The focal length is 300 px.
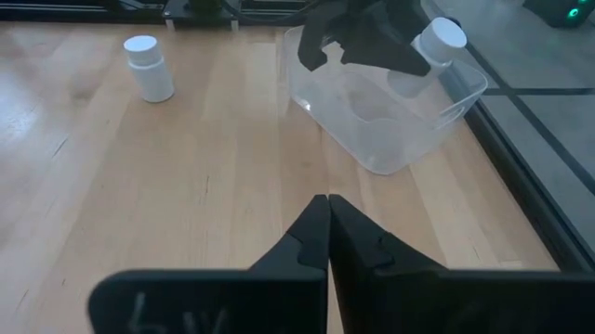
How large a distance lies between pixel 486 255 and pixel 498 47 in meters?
2.742

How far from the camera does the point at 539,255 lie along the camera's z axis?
10.70 inches

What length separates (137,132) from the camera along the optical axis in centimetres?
35.1

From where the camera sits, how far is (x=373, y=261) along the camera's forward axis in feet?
0.210

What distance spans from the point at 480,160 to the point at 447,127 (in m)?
0.064

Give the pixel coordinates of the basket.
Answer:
(391,111)

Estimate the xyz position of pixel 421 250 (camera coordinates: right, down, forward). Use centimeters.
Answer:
(11.1, 7.2, 27.0)

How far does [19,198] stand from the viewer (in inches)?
11.23

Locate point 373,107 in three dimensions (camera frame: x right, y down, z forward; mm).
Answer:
(99, -81, 394)

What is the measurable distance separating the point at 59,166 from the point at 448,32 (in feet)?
1.315

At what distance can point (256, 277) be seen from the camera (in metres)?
0.036

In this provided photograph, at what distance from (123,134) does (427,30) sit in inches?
13.22

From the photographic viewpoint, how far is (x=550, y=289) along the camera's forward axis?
0.035 meters

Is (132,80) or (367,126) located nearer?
(367,126)

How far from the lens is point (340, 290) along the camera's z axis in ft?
0.287

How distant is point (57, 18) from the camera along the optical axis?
0.509m

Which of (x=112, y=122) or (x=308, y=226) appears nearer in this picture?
(x=308, y=226)

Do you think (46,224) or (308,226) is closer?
(308,226)
